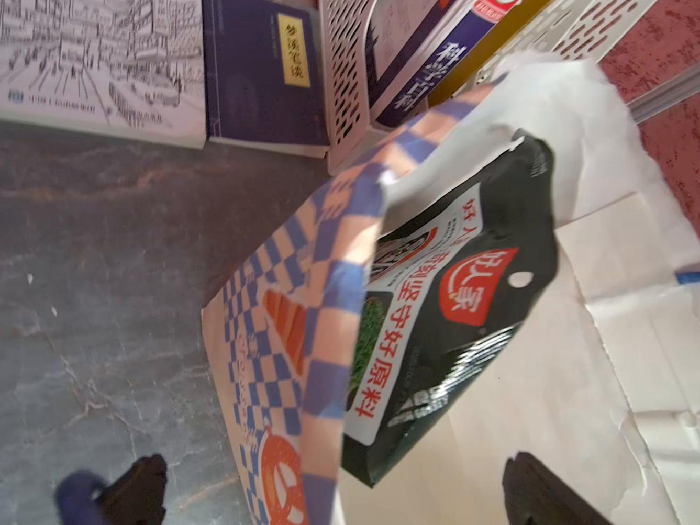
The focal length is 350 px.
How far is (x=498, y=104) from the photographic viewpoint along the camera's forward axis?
14.7 centimetres

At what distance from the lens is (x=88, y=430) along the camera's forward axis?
25.0 cm

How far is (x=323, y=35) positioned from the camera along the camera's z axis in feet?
1.52

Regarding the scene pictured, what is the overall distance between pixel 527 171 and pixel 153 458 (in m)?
0.18

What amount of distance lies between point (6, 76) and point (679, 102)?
3.274 ft

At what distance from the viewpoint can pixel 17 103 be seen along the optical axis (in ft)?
0.88

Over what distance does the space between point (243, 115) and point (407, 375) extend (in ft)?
1.06

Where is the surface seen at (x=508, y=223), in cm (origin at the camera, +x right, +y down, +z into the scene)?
(7.3, -1.6, 16.7)

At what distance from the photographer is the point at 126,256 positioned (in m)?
0.29

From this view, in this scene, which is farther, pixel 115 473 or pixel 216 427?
pixel 216 427

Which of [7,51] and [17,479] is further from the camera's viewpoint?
[7,51]

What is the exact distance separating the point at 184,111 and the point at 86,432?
267 mm

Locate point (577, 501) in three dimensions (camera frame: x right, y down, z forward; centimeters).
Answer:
(4.8, 4.7, 7.5)

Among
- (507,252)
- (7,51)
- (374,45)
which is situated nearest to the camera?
(507,252)

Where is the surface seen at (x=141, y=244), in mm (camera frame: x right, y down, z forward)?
(-181, -14, 300)

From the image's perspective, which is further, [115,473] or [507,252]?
[115,473]

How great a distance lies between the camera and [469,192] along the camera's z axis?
0.18 meters

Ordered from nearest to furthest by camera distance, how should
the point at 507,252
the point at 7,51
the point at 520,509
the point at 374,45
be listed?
the point at 520,509, the point at 507,252, the point at 7,51, the point at 374,45

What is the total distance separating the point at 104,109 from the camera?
29.9 centimetres

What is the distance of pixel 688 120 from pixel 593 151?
73.2 centimetres

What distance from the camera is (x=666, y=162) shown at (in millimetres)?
708

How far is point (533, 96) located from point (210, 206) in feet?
0.92

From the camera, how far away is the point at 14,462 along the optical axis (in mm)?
227
